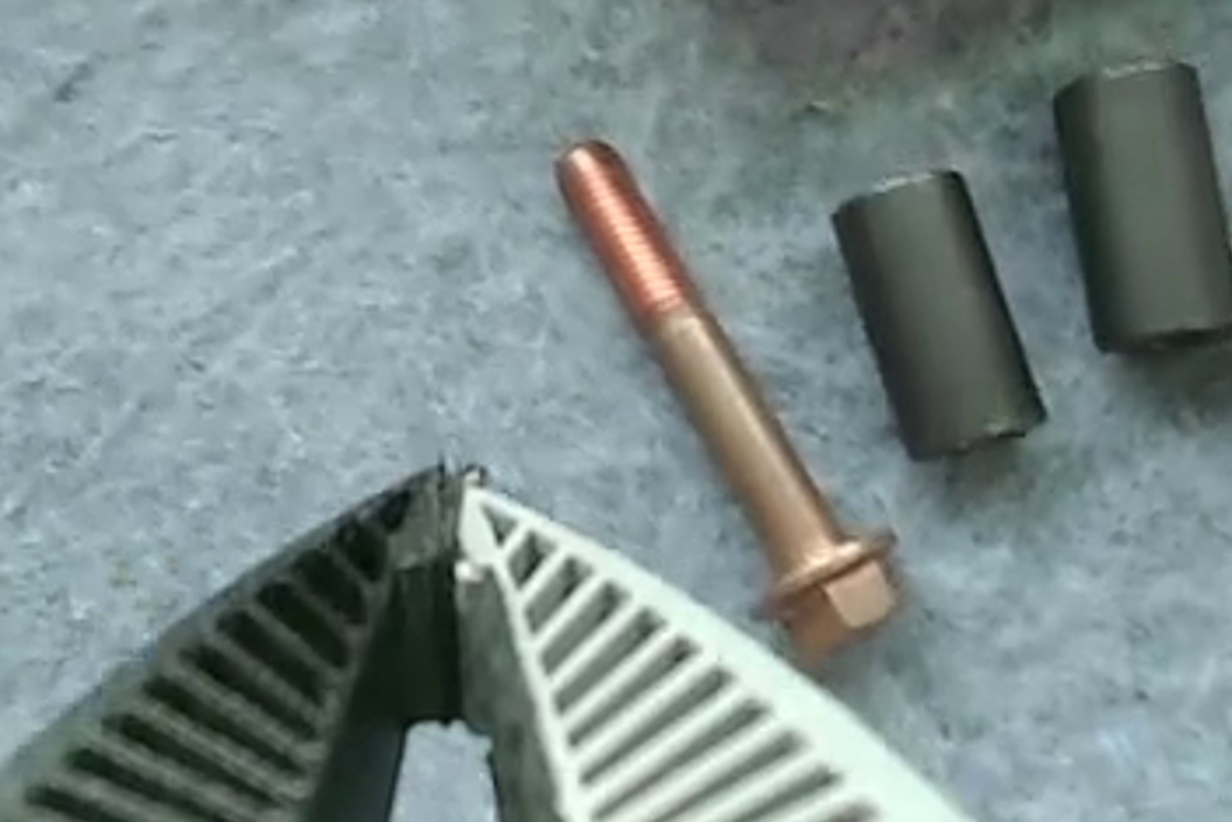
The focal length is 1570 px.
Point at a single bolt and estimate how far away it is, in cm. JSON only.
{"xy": [708, 397], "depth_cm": 20.3}
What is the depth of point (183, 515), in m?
0.225
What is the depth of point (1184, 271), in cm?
18.8
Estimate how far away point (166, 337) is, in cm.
23.1
